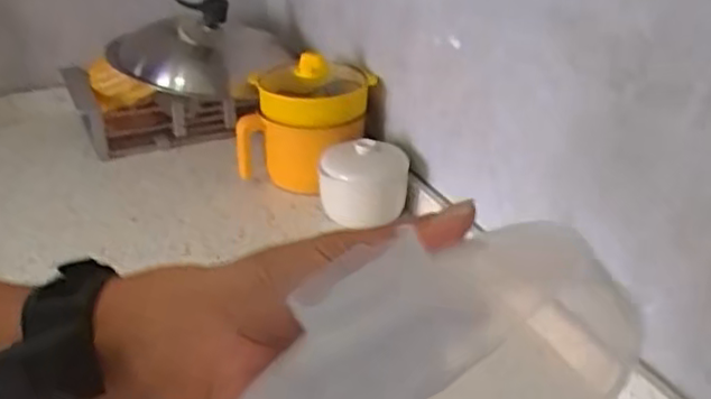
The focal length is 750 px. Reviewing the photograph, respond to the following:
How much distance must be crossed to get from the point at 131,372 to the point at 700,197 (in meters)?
0.512

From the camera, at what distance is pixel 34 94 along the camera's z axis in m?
1.299

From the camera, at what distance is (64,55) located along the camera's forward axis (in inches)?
51.16

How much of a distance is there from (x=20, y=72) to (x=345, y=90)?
62.0 cm

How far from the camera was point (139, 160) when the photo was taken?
3.868 ft

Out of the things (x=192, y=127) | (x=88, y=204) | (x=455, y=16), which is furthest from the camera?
(x=192, y=127)

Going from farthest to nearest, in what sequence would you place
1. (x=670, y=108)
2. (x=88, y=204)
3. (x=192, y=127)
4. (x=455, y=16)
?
(x=192, y=127)
(x=88, y=204)
(x=455, y=16)
(x=670, y=108)

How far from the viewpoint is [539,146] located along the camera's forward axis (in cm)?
101.3

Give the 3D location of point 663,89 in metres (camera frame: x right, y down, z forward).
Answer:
(0.273, -0.098, 0.663)

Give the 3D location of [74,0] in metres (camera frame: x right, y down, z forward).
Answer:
(-0.481, -0.341, 1.281)

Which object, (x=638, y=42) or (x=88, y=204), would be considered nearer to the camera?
(x=638, y=42)

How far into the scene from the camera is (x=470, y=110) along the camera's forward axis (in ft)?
3.553

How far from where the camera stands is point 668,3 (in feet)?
2.250

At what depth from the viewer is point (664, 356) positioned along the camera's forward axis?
27.85 inches

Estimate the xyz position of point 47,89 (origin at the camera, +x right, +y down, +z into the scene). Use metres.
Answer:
(-0.537, -0.193, 1.304)

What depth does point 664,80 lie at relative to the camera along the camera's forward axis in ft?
2.170

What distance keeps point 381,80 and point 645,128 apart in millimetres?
470

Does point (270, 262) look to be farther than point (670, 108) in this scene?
No

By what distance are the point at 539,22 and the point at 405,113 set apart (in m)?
0.357

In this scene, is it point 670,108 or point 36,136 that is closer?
point 670,108

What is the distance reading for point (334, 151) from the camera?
106.7 centimetres

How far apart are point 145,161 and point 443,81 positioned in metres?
0.482

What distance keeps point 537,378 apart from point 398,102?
541 millimetres
